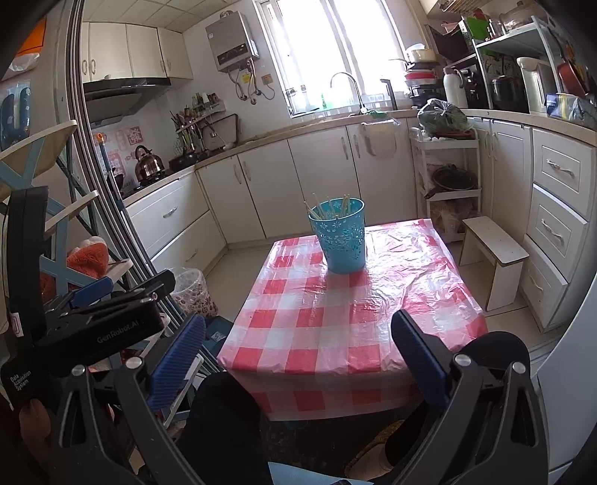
Which one is farther, camera-wise: the spot at 380,71 or the spot at 328,444? Format: JSON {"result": "spot at 380,71"}
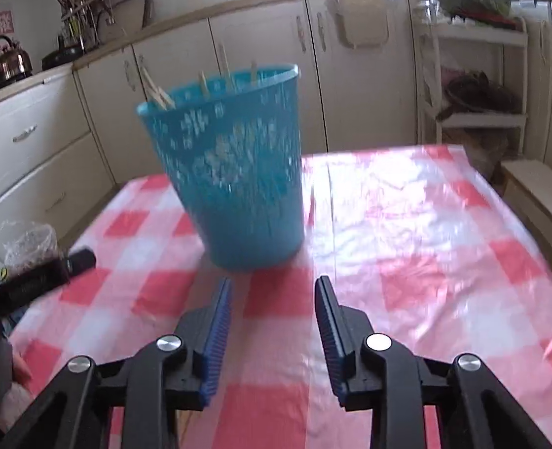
Which one is farther, camera-wise: the spot at 82,176 or the spot at 221,217? Format: JSON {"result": "spot at 82,176"}
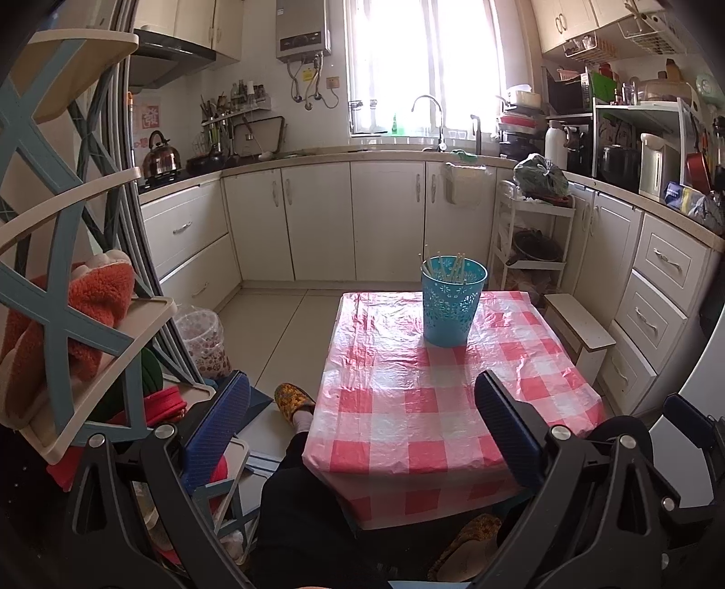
Which one is farther, camera-wise: the spot at 482,481 or the spot at 248,250? Format: JSON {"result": "spot at 248,250"}
